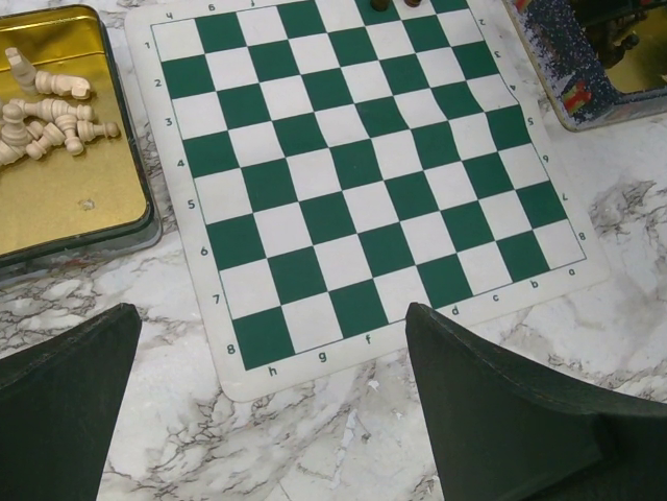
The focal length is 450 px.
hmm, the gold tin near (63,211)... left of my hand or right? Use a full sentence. The side of the gripper that the gold tin near (63,211) is on is the left.
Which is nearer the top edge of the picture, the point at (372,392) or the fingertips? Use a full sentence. The fingertips are nearer the top of the picture than the point at (372,392).
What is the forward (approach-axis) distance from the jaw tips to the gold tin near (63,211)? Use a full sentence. To be level with the gold tin near (63,211), the gripper must still advance 15.5 centimeters.
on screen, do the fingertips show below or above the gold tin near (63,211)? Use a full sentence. The fingertips appear below the gold tin near (63,211) in the camera image.
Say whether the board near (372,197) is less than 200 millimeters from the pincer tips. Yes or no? no
